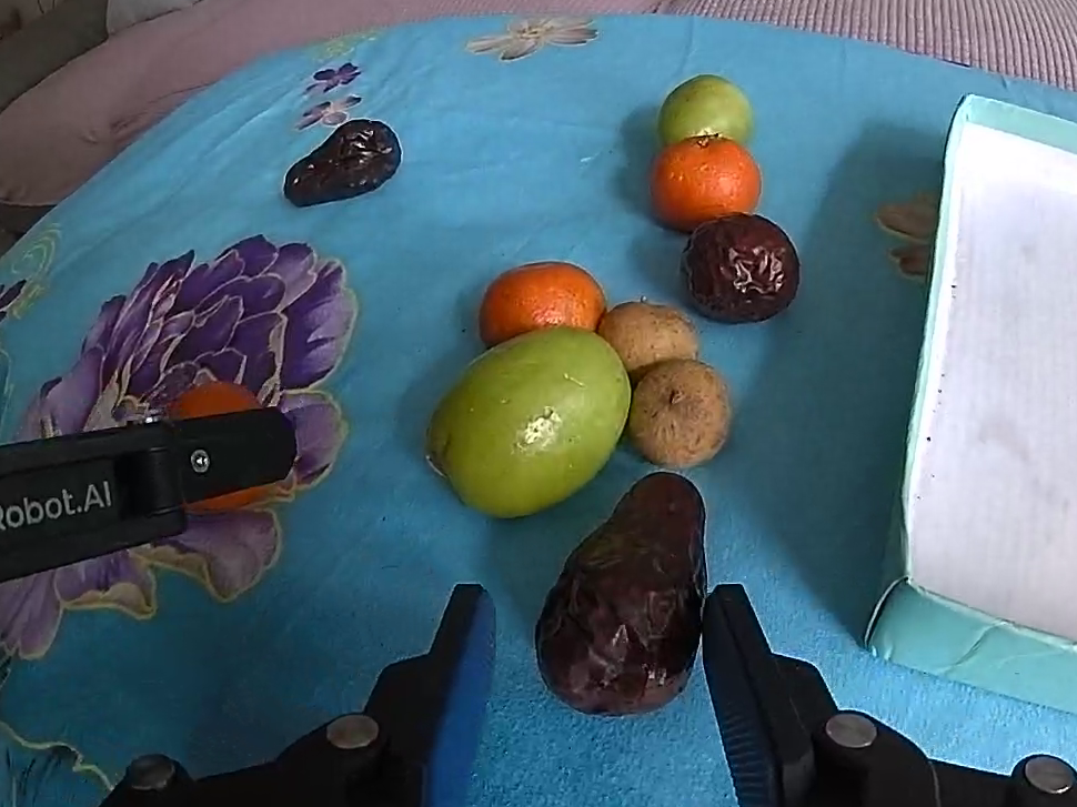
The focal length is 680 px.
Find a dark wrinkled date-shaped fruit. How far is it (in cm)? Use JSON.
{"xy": [626, 611], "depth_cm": 11.4}
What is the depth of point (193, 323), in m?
0.228
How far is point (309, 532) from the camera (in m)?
0.165
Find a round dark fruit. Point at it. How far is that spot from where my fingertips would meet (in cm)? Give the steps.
Where the fingertips would meet: pixel (597, 617), depth ≈ 12.9 cm
Round dark fruit: pixel (741, 266), depth ≈ 17.8 cm
Ahead = object depth - fingertip depth = 17.8 - 12.9 = 4.9 cm
Right of the fingertips ≈ 3.9 cm
Down from the fingertips ≈ -8.1 cm
Total distance = √(ahead² + right² + down²) = √(4.9² + 3.9² + (-8.1)²) = 10.2 cm
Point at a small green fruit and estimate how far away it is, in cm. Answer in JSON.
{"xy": [704, 108], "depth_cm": 24.0}
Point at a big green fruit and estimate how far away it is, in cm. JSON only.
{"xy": [532, 422], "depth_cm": 14.4}
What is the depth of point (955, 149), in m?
0.198
